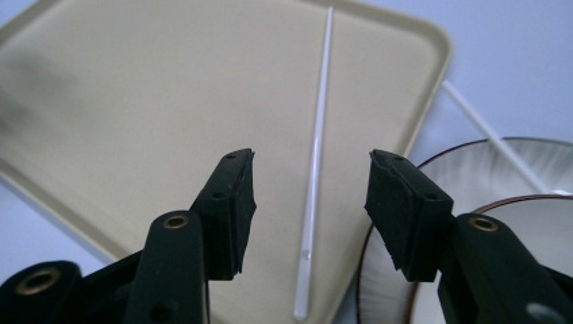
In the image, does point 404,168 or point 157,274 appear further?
point 404,168

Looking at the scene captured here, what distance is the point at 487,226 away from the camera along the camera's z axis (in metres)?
0.07

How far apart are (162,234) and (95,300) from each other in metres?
0.02

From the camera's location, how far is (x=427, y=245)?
7.7cm

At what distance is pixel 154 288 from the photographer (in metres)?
0.05

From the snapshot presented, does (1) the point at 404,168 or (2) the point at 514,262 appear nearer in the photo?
(2) the point at 514,262

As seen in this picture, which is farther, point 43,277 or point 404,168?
point 404,168

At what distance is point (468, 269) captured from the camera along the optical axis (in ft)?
0.21

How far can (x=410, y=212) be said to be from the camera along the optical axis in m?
0.08

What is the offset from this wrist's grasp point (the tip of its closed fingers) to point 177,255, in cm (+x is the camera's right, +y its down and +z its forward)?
(-3.1, 1.3, -5.2)

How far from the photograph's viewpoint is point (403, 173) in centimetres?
8.5

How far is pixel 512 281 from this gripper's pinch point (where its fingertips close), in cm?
6.9

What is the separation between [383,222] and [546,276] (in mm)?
43

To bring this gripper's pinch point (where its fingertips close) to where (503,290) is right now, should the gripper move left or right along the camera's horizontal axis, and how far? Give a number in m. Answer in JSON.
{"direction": "right", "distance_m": 0.031}

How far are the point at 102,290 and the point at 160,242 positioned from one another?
18 mm

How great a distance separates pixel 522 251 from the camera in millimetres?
61

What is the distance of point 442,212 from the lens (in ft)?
0.23

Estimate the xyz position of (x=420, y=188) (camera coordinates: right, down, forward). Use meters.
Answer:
(0.035, 0.007, 0.076)

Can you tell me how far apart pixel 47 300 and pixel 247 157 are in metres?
0.06

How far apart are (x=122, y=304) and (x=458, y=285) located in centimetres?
7.9

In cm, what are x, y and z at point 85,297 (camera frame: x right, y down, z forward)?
(-4.3, 2.9, 6.2)

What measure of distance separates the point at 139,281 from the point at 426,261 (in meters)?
0.07

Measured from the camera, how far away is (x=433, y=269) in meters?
0.08

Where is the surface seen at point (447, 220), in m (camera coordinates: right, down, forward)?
(0.040, 0.015, 0.072)
